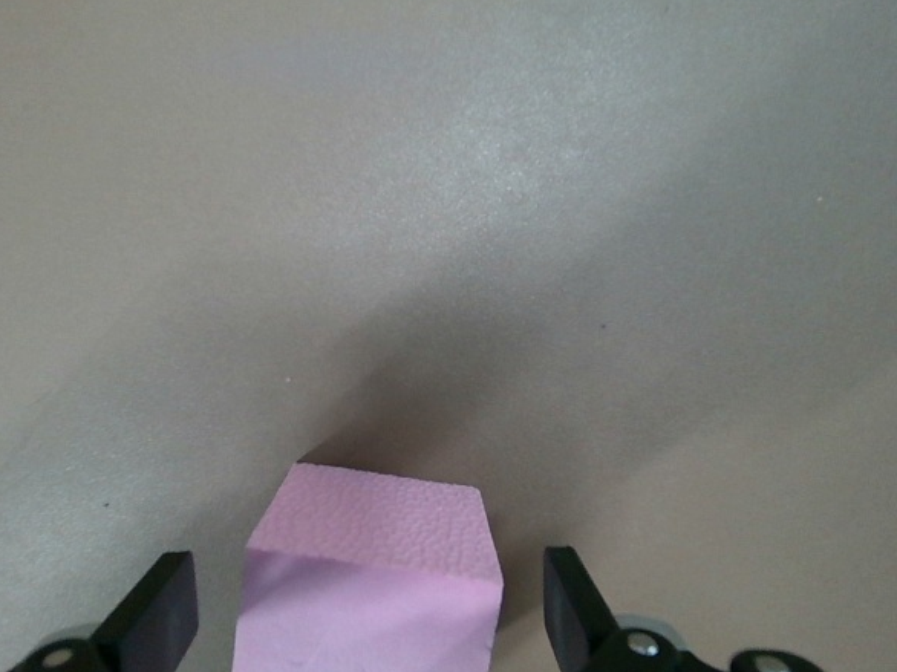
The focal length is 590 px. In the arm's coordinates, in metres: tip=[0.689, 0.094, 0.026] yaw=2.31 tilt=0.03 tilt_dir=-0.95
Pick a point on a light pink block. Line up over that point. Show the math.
Light pink block: pixel (374, 579)
Spot straight below the gripper: (372, 556)
Offset right in the picture ~ 0.003 m
Offset up in the picture ~ 0.008 m, after correcting for the viewing angle (in raw pixels, the point is below the landing spot)
Picture right, in the arm's axes = (cos(yaw), sin(yaw)) = (cos(2.31), sin(2.31)) = (-0.674, 0.739)
Picture up, in the arm's axes = (-sin(yaw), cos(yaw)) = (-0.739, -0.674)
Move = offset right * picture right + offset up * picture up = 0.003 * (-0.674, 0.739) + 0.008 * (-0.739, -0.674) = (-0.008, -0.003) m
Target = tip + move = (0.689, 0.094) + (-0.008, -0.003) = (0.681, 0.091) m
Length of the move = sqrt((-0.008)**2 + (-0.003)**2) = 0.009 m
Lined up before the move (within 0.02 m)? 0.009 < 0.02, so yes
